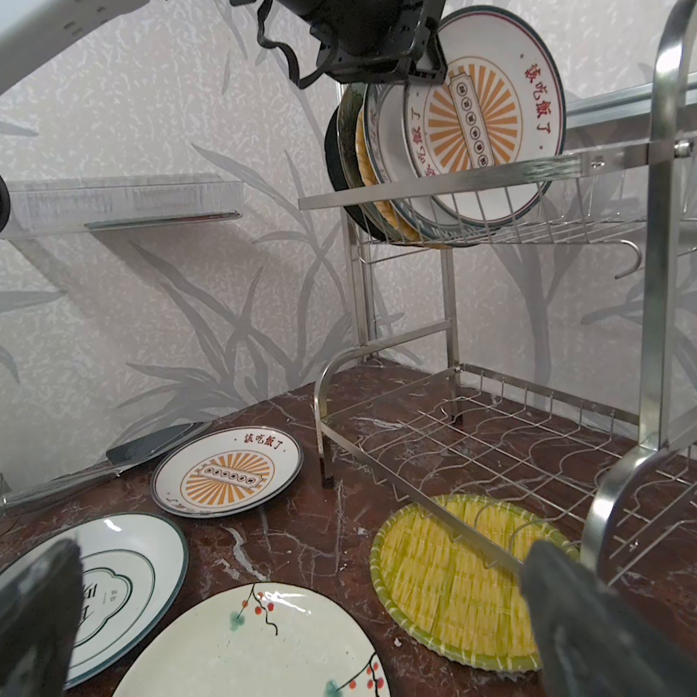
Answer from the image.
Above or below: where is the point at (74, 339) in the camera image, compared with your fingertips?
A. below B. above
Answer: B. above
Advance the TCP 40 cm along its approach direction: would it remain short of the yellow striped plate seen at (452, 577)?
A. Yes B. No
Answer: B. No
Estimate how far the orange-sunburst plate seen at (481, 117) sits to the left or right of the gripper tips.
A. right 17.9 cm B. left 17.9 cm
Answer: A. right 17.9 cm
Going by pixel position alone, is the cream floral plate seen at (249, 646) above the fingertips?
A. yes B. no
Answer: B. no
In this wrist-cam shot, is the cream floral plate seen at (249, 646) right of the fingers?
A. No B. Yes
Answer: A. No
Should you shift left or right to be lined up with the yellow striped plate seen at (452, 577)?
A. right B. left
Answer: A. right
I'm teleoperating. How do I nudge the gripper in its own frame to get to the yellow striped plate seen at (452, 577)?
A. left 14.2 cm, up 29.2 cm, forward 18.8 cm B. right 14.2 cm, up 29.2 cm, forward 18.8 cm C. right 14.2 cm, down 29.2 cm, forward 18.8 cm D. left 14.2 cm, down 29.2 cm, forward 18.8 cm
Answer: C. right 14.2 cm, down 29.2 cm, forward 18.8 cm
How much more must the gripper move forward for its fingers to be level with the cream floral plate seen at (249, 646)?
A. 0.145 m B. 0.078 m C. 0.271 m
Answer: A. 0.145 m
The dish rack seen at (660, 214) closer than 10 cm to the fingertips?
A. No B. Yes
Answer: A. No
